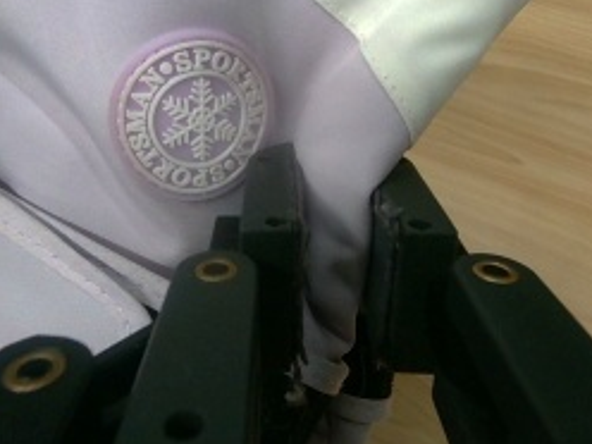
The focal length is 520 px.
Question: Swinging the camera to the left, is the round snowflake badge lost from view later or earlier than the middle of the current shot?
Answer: later

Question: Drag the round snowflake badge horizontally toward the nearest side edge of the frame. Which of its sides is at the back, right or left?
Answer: right

